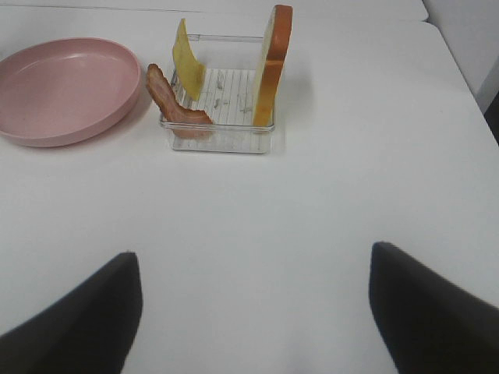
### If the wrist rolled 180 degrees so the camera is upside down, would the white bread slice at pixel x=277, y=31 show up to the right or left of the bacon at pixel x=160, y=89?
Left.

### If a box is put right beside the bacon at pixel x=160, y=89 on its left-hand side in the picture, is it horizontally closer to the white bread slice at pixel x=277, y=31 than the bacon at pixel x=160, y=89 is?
No.

